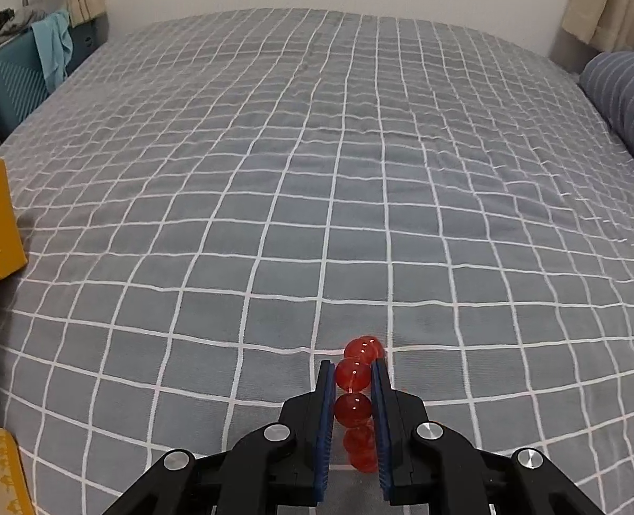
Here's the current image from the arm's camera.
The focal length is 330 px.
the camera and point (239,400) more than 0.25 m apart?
no
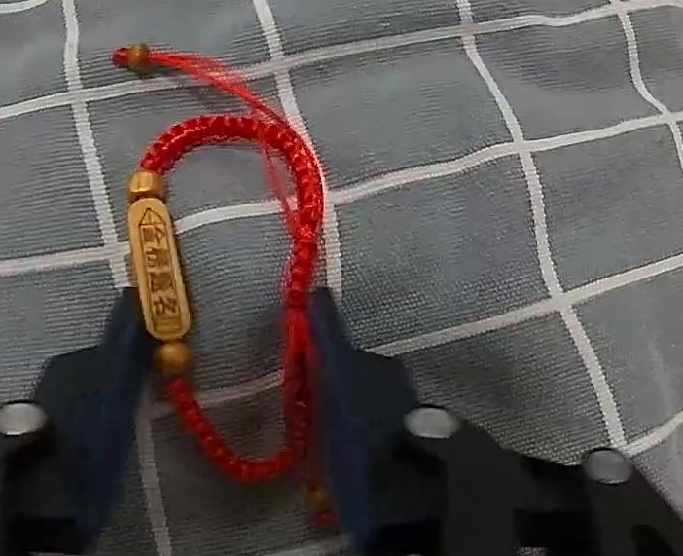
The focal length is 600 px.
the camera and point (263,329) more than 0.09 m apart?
yes
